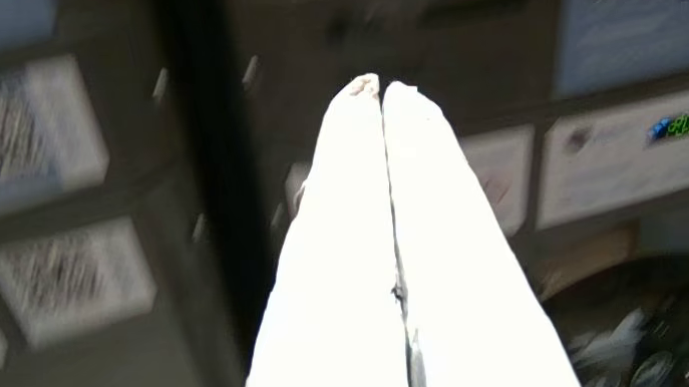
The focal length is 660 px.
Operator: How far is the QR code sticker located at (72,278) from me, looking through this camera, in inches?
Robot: 19.5 in.
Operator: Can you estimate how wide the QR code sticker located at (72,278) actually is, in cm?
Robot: 10.4 cm.
